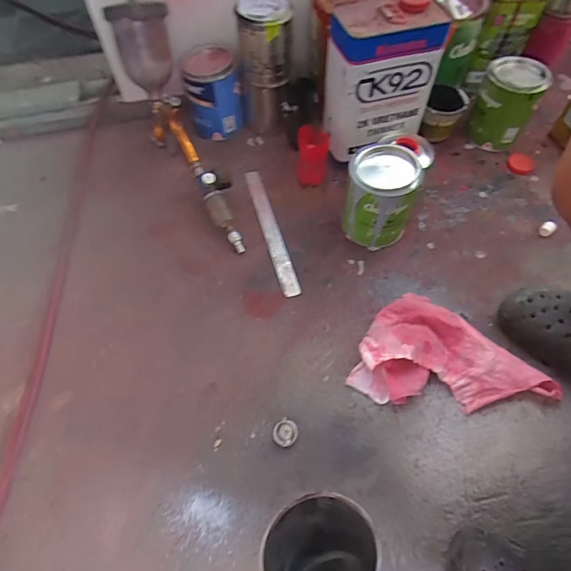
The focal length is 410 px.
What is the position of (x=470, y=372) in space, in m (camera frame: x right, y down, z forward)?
(0.257, 0.121, 0.572)

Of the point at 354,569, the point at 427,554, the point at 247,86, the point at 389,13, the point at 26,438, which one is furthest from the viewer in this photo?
the point at 247,86

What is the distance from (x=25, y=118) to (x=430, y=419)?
1007 millimetres

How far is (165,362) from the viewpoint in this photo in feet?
1.969

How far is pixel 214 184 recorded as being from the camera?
711 mm

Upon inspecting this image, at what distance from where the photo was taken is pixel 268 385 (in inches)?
22.81

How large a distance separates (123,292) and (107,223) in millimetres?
181

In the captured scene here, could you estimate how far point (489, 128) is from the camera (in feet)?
2.622

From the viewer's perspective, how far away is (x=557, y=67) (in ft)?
3.241

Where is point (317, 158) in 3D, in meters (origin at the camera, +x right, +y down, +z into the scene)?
(0.057, -0.227, 0.737)

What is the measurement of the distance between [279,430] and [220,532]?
0.436 feet

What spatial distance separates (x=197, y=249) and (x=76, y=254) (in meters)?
0.231

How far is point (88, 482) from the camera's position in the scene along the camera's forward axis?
0.519m

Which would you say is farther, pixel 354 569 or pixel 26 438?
pixel 26 438

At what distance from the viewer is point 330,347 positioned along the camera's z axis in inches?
23.98

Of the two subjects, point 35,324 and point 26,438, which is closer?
point 26,438

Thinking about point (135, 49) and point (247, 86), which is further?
point (247, 86)

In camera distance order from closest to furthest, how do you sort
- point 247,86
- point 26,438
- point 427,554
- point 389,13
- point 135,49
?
point 427,554 → point 26,438 → point 389,13 → point 135,49 → point 247,86

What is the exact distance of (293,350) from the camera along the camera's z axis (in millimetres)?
608

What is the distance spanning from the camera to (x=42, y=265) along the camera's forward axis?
2.387 ft

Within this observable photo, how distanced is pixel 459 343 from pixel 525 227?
0.296 meters

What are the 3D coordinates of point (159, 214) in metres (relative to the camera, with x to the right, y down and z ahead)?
(-0.242, -0.136, 0.788)

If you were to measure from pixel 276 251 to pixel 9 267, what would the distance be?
45.8cm
